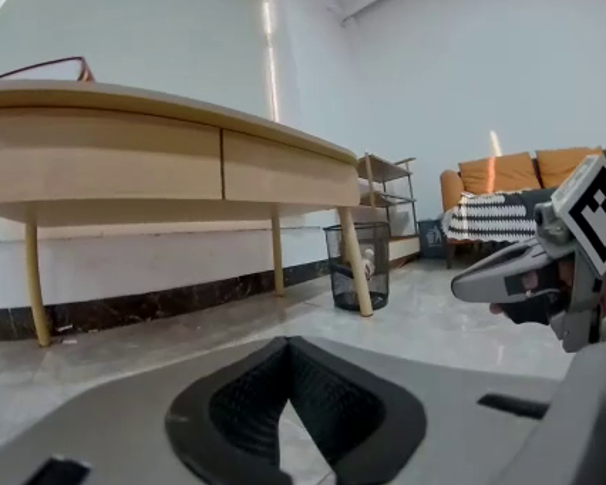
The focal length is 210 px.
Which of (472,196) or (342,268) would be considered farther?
(472,196)

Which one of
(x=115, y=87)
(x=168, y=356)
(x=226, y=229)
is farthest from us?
(x=226, y=229)

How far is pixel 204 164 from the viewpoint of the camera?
27.2cm

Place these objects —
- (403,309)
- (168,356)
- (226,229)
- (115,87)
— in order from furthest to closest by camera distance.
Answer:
(226,229)
(403,309)
(168,356)
(115,87)

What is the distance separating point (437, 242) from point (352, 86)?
5.224ft

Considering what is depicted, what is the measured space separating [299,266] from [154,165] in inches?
36.23

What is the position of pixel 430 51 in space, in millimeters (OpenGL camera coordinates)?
(1235, 1750, -1429)

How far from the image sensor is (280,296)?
2.857 ft

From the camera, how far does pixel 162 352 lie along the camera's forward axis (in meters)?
0.42

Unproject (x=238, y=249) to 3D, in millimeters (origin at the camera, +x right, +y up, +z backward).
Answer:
(-261, -30, -841)

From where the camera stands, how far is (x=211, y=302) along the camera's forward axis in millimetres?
747

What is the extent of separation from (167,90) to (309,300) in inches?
46.45

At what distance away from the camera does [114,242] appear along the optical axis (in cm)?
51.8

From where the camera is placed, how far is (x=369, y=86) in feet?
6.14

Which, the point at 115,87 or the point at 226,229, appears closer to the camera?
the point at 115,87

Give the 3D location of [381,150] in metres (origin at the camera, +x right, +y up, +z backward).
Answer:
(0.768, 0.878, -1.907)

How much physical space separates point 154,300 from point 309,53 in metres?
1.85

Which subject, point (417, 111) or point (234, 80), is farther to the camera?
point (417, 111)

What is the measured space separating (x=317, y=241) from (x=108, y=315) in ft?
3.38

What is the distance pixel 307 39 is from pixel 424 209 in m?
1.72

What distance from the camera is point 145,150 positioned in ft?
0.71

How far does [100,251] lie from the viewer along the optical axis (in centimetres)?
48.6

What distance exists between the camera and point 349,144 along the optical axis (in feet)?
5.20
